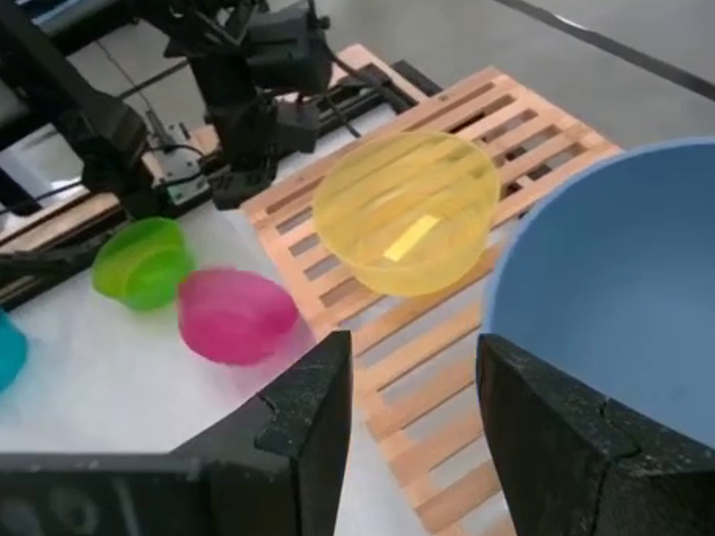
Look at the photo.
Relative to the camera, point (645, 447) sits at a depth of six centimetres.
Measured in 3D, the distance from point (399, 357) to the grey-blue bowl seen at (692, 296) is sixteen centimetres.
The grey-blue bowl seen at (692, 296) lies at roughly twenty centimetres from the camera.
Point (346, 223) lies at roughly thirty-five centimetres from the camera.
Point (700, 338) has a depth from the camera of twenty centimetres.
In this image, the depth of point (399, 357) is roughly thirty-one centimetres.
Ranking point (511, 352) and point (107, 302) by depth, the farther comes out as point (107, 302).
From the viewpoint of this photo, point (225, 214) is sixty-nine centimetres away.
